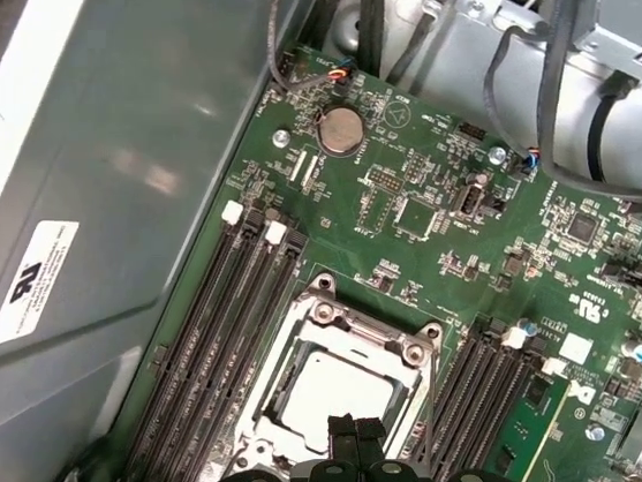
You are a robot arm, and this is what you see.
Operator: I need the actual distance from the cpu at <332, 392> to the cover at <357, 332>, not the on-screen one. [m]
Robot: Roughly 0.030 m.
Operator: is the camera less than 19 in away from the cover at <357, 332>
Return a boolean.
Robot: True
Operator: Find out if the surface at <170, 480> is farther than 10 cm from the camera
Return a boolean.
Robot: True
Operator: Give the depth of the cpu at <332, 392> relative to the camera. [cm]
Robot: Roughly 20.6 cm.
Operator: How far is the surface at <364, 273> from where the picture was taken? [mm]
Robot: Roughly 214 mm.
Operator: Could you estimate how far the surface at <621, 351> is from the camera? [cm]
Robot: Roughly 21.4 cm.
